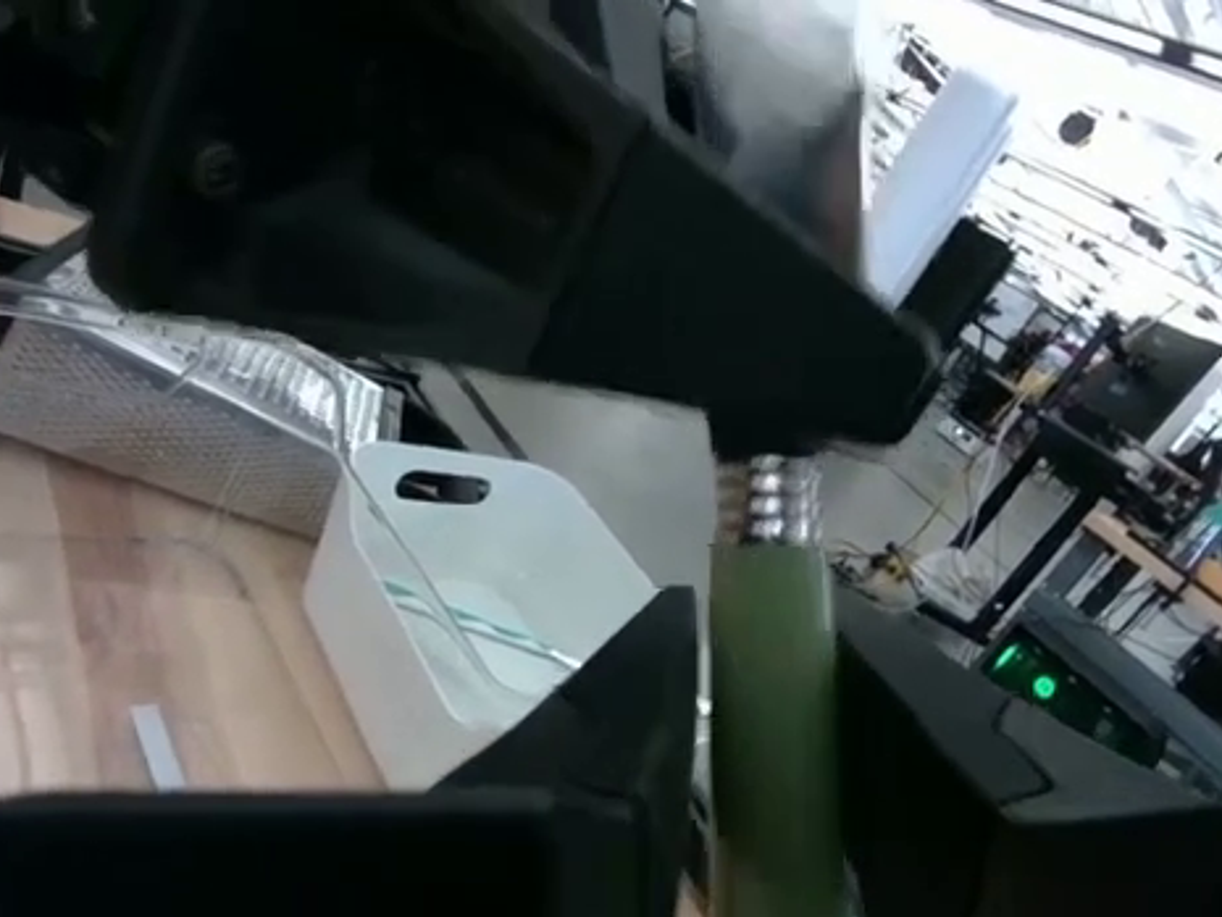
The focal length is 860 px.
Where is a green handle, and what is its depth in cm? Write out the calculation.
Location: (773, 763)
Edges: (713, 745), (836, 744)
Span in pixels = √((836 - 713)² + (745 - 744)²) = 123 px
Physical span ≈ 1.2 cm
Distance = focal length · physical span / span in pixels = 860 · 1.2 / 123 = 8.4 cm
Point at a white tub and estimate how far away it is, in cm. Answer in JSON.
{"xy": [492, 568], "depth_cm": 47.9}
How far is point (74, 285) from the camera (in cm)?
39.2
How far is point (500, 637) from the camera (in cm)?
45.2
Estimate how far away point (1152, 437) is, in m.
3.076
